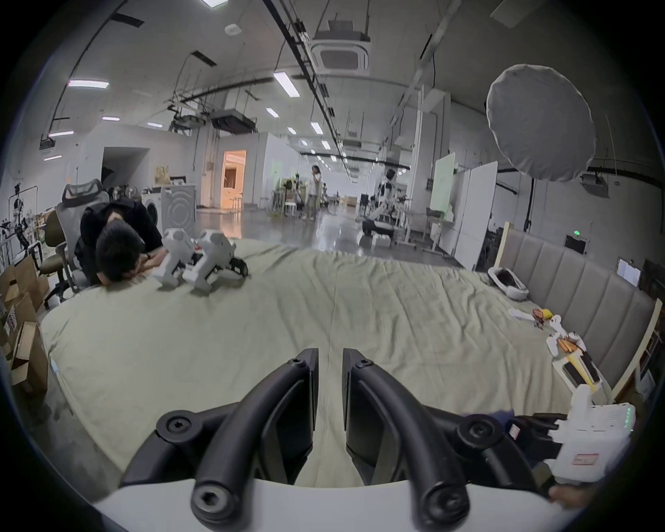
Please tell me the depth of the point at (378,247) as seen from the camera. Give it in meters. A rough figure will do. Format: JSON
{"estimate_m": 3.5}
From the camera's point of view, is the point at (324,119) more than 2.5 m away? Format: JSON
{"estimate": true}
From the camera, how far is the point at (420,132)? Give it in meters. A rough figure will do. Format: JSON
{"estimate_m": 4.7}
